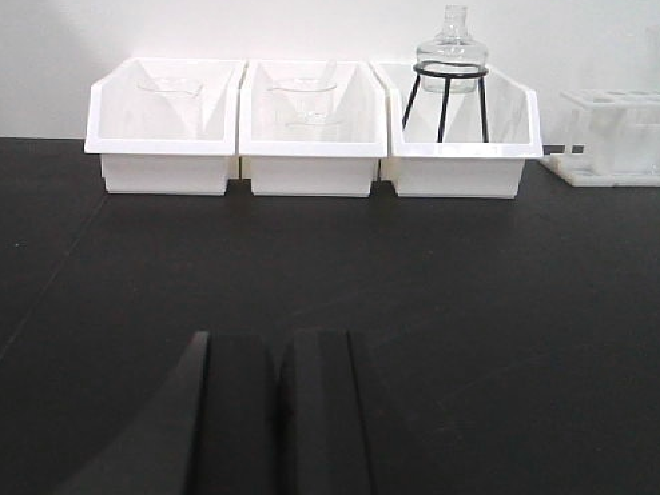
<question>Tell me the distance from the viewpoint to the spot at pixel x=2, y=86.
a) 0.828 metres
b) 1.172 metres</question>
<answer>a</answer>
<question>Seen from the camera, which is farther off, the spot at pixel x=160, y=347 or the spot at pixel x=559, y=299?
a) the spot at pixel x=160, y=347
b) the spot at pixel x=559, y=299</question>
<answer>b</answer>
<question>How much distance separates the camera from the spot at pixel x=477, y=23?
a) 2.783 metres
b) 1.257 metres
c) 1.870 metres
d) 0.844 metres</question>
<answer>d</answer>
